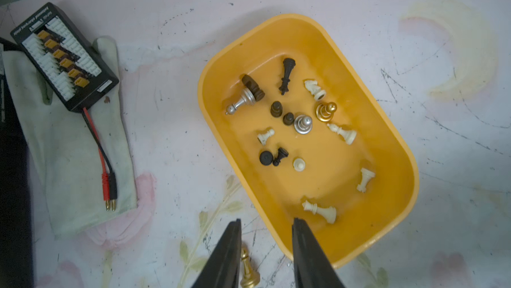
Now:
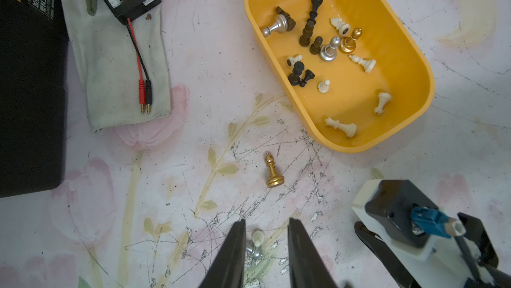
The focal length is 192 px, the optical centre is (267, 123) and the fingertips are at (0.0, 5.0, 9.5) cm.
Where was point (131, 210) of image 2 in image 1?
out of view
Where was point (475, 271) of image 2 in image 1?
out of view
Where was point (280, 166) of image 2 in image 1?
[256, 257]
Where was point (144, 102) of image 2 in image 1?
[108, 198]
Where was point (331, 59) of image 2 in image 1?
[305, 132]
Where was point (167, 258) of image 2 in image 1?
out of view
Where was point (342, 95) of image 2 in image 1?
[320, 171]
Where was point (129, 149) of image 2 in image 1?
[98, 249]
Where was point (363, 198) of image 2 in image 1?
out of view
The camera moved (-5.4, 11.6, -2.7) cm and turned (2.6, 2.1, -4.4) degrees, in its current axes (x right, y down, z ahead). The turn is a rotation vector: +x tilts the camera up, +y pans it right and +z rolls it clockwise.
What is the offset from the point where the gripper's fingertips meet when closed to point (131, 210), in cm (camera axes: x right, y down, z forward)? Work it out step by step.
Same point in image 1: out of view, so can't triangulate
Estimated depth: about 25.4 cm
Right of the camera: about -18.0 cm
Down from the camera: about 10.8 cm
Offset = (right, down, depth) - fingertips = (-18.0, 10.8, 25.4) - (0.0, 5.0, 9.5) = (-18.0, 5.8, 15.9) cm
If I closed now, would that point be between the fingertips? no
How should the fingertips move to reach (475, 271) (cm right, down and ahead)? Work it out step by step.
Same point in image 1: out of view, so can't triangulate
Estimated depth: about 13.6 cm
Right of the camera: about 14.8 cm
Down from the camera: about 9.8 cm
Offset = (right, down, depth) - fingertips = (14.8, 9.8, 13.6) - (0.0, 5.0, 9.5) = (14.8, 4.8, 4.1) cm
If I closed now, would that point be between the fingertips? no
